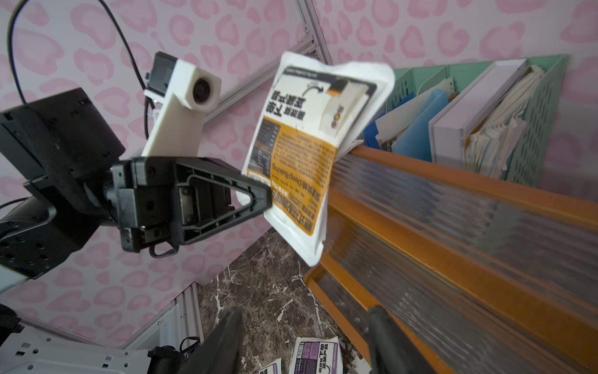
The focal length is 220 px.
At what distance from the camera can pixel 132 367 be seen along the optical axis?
383 mm

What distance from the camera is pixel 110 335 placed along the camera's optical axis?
683 mm

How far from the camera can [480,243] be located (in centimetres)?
16.9

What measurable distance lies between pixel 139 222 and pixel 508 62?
1.743ft

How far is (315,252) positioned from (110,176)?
0.656 ft

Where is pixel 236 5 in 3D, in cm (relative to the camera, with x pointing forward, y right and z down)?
(58.2, -15.8, -43.2)

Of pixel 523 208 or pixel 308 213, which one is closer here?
pixel 308 213

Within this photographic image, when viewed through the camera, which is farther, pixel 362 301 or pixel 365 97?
pixel 362 301

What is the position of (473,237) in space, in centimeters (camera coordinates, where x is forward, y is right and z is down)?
(17.4, 13.9, 3.8)

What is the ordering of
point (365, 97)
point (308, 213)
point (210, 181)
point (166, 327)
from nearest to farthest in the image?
point (365, 97) < point (308, 213) < point (210, 181) < point (166, 327)

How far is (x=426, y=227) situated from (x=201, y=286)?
0.780m

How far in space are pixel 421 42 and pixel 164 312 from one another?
0.979 m

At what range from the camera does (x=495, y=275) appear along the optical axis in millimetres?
150

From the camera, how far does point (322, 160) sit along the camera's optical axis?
0.461 feet

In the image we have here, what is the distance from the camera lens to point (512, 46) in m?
0.350

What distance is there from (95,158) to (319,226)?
0.198 m

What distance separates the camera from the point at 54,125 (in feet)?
0.576

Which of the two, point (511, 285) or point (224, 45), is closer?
point (511, 285)

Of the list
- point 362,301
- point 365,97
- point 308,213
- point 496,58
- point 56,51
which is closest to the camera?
point 365,97

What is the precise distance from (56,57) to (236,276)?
2.049 ft

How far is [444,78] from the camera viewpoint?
1.436 feet

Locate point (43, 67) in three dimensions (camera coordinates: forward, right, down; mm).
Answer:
(465, -514, -224)

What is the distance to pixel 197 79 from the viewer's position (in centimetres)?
17.8
